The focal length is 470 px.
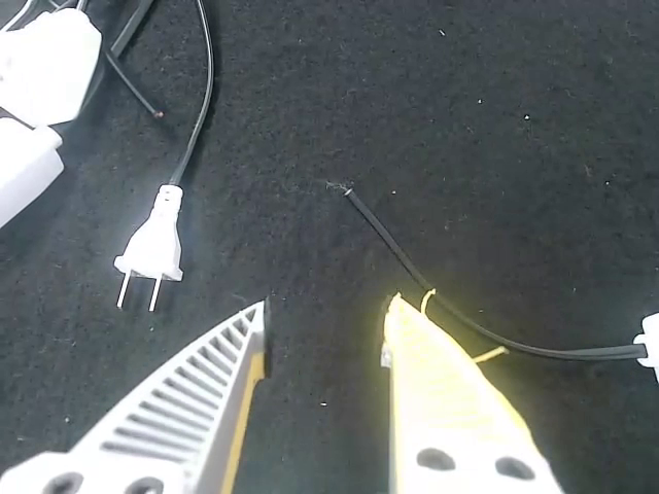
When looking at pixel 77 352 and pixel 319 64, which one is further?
pixel 319 64

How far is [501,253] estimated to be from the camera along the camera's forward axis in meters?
0.195

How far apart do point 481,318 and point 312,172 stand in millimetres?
94

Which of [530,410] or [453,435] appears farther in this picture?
[530,410]

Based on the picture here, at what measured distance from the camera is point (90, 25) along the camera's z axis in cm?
22.2

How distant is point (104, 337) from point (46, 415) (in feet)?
0.107

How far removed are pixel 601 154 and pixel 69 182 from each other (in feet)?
0.786

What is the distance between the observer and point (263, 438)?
0.546ft

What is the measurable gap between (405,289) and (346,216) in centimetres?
4.0

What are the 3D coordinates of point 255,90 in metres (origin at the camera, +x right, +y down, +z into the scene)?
(-0.030, -0.074, 0.230)

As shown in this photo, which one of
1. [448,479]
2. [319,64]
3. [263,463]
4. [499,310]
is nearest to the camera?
[448,479]

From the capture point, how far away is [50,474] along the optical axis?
0.068 metres

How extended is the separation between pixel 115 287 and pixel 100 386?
0.038 m

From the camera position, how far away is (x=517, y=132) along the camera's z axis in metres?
0.219

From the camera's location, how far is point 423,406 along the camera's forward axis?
87 mm

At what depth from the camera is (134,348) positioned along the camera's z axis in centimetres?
18.0

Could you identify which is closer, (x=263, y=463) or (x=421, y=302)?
(x=263, y=463)

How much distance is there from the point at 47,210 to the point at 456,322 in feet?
0.584

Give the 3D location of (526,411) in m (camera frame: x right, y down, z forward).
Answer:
(0.076, 0.062, 0.170)

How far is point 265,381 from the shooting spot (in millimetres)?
174

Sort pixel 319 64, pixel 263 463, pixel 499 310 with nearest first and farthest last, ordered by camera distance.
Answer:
pixel 263 463 → pixel 499 310 → pixel 319 64

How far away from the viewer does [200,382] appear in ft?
0.309

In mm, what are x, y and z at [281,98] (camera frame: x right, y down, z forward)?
(-17, -69, 228)
